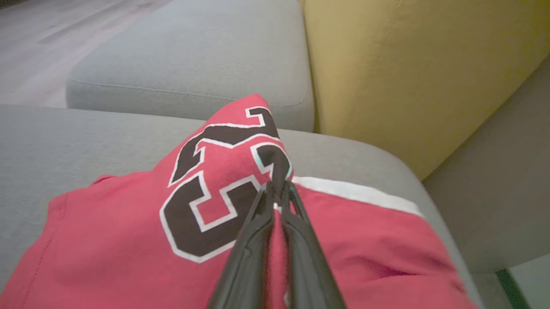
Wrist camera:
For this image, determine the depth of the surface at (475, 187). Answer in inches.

~17.2 inches

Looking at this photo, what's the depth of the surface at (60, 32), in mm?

~1391 millimetres

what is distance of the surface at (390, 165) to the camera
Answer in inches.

~13.3 inches

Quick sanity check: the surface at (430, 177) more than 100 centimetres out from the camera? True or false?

False

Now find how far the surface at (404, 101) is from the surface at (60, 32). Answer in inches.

~86.5 inches

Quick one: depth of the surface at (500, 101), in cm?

~36.4 centimetres

